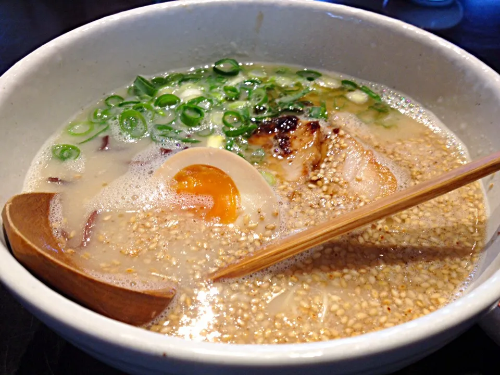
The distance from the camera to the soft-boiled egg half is 0.237 meters.
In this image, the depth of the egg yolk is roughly 0.236 meters.
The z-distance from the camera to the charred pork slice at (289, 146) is 0.259 meters.
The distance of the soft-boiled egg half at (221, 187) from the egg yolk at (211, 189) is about 0.004 meters.
